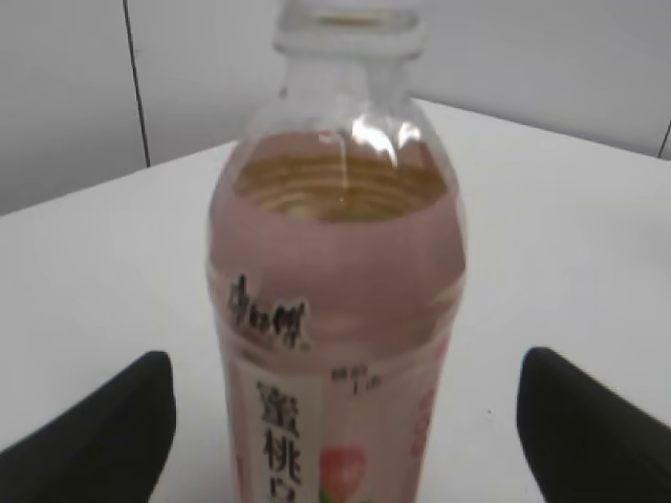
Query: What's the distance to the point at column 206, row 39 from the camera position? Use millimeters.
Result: 591 mm.
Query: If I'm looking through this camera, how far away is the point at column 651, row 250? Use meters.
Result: 0.411 m.
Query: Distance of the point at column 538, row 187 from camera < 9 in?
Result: No.
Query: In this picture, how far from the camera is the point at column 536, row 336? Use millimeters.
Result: 320 mm.
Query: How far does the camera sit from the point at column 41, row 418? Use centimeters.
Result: 25.6 cm.
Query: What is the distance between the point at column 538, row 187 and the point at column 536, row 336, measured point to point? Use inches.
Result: 9.2 in.
